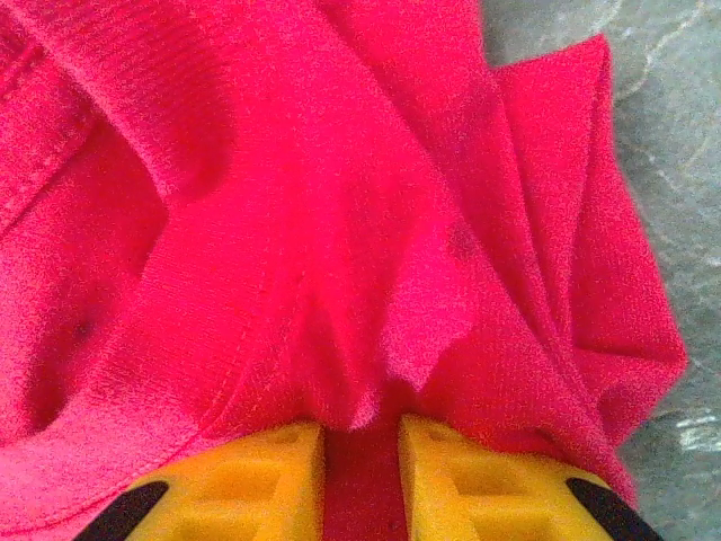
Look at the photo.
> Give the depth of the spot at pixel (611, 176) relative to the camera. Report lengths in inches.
~2.8 in
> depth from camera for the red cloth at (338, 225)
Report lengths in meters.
~0.079 m
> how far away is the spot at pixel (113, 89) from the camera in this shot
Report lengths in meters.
~0.074 m
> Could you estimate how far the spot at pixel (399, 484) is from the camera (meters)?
~0.088 m
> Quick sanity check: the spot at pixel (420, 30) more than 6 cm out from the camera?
yep
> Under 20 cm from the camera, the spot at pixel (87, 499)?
yep
